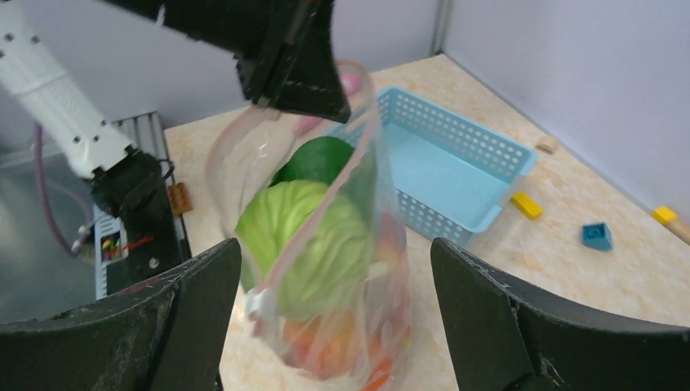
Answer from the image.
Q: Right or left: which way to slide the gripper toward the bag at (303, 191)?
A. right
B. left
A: B. left
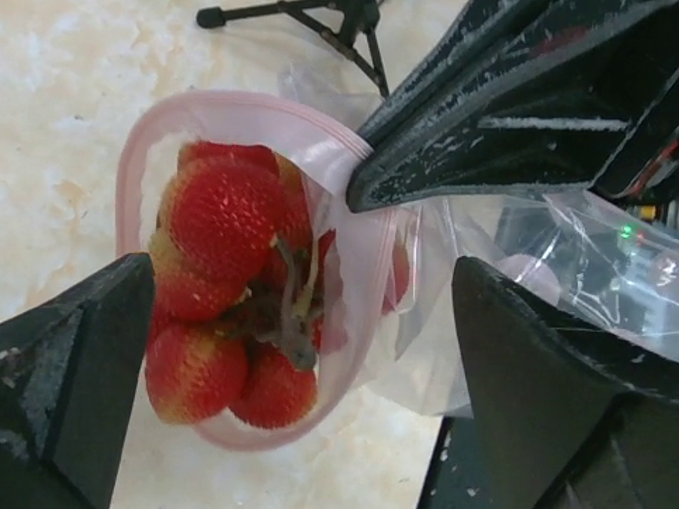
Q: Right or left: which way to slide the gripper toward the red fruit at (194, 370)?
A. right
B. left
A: B. left
